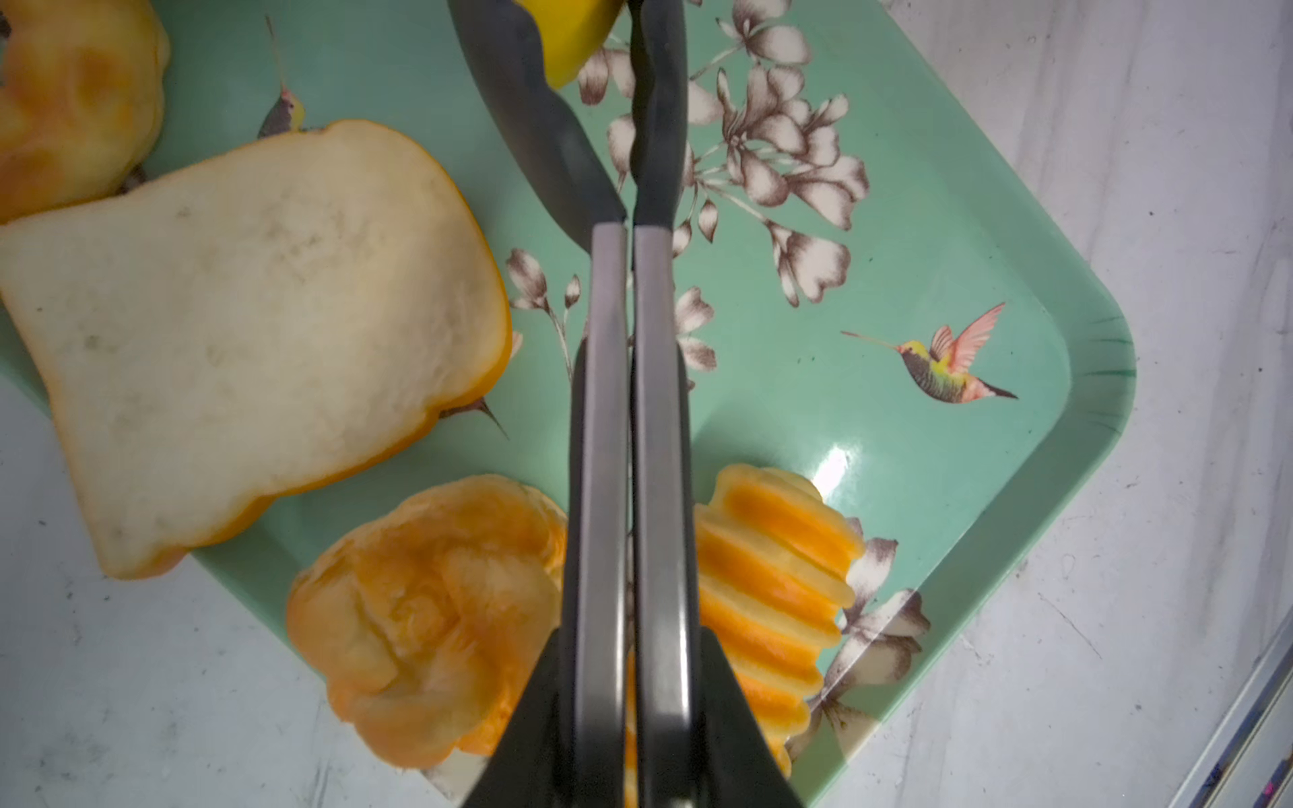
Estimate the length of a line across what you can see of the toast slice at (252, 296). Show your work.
Physical size ≈ 10.8 cm
Edge pixels: (202, 162), (324, 484)
Size in pixels = sqrt((324 - 202)^2 + (484 - 162)^2) = 344 px
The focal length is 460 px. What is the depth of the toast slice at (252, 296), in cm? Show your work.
Depth = focal length * physical size / size in pixels = 460 * 10.8 / 344 = 14.4 cm
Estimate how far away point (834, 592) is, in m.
0.149
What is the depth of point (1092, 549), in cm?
20.8
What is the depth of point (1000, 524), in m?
0.192
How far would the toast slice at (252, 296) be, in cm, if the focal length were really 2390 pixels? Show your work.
Depth = focal length * physical size / size in pixels = 2390 * 10.8 / 344 = 75.0 cm
